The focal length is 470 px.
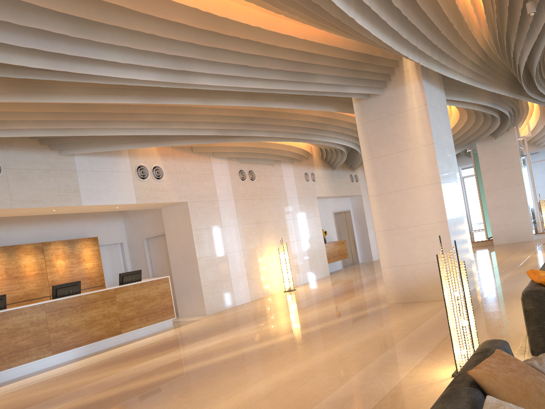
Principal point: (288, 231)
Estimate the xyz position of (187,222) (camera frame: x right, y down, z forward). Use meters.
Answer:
(-2.29, -0.21, 10.68)

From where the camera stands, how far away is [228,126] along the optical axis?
344 inches

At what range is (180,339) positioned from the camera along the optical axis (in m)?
8.12

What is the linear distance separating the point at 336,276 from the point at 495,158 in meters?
6.76

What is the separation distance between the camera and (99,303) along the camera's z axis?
27.8 feet

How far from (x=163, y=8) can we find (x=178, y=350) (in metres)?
4.73

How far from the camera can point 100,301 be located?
8.50 meters

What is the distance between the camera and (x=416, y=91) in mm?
7568

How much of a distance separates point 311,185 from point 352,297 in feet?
20.8

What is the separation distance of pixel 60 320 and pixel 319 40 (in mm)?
6026

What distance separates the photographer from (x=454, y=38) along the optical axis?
22.7 ft

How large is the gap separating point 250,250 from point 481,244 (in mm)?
8934

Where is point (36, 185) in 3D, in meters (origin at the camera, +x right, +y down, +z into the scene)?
(-4.20, -0.78, 7.85)

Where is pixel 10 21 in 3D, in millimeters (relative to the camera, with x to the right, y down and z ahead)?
(-2432, -1838, 4130)

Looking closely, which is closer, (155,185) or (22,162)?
(22,162)

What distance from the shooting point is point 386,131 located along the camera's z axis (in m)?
7.90

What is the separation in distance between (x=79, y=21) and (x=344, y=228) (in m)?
14.4

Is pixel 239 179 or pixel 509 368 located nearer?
pixel 509 368

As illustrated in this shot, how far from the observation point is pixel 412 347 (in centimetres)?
515

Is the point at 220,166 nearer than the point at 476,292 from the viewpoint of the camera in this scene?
No

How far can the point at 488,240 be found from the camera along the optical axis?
16470mm

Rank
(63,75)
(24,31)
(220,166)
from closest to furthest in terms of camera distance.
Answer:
(24,31)
(63,75)
(220,166)

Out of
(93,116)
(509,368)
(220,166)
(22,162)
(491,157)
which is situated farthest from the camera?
(491,157)
